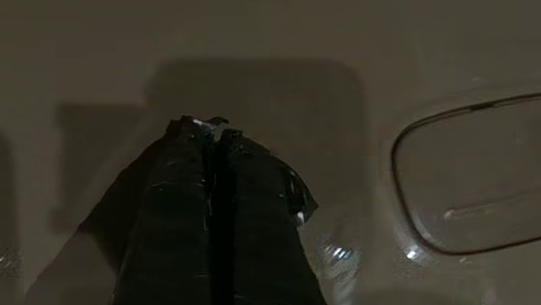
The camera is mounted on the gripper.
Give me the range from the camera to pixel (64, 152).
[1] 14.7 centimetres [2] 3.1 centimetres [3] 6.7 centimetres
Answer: [1] 14.7 centimetres
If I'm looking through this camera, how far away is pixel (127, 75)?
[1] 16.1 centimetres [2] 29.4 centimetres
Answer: [1] 16.1 centimetres
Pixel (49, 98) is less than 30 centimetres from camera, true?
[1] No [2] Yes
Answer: [2] Yes
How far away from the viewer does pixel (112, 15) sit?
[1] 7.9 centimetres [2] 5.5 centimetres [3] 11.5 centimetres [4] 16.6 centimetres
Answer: [4] 16.6 centimetres
